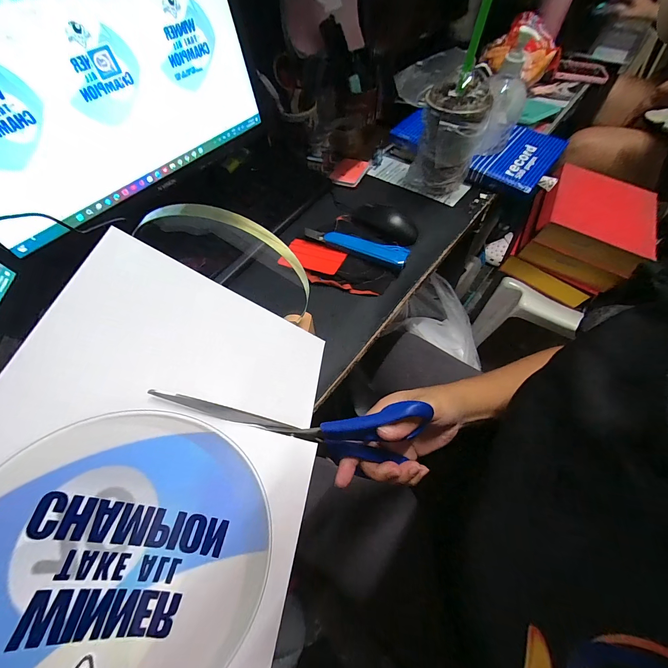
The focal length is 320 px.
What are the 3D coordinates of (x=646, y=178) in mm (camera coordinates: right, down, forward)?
(923, -459, 931)

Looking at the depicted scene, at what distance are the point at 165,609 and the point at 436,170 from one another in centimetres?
62.6

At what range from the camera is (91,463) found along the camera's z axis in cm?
19.7

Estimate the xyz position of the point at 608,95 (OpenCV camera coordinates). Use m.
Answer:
(0.883, -0.767, 1.015)

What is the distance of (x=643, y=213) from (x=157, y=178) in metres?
1.048

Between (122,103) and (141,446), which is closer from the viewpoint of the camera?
(141,446)

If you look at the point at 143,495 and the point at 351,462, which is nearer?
the point at 143,495

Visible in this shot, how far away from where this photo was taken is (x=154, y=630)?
7.68 inches

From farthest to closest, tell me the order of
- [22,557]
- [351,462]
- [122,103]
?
[122,103] > [351,462] > [22,557]

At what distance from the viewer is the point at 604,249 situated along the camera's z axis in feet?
2.183

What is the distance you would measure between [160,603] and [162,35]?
23.71 inches

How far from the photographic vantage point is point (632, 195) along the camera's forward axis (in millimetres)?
753

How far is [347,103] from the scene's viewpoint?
24.74 inches

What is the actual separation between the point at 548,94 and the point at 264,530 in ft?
3.705

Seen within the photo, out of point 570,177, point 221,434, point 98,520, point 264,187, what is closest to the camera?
point 98,520

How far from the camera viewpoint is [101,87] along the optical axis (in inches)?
14.93

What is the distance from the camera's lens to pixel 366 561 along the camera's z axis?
44.3 centimetres

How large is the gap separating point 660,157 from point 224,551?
1.392 meters

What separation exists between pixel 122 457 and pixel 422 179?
0.579 metres

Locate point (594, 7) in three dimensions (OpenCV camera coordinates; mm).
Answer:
(890, -1113, 1077)

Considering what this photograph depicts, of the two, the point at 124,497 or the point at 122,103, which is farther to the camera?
the point at 122,103

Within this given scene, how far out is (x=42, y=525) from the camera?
0.174m

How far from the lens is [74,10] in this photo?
34.0cm
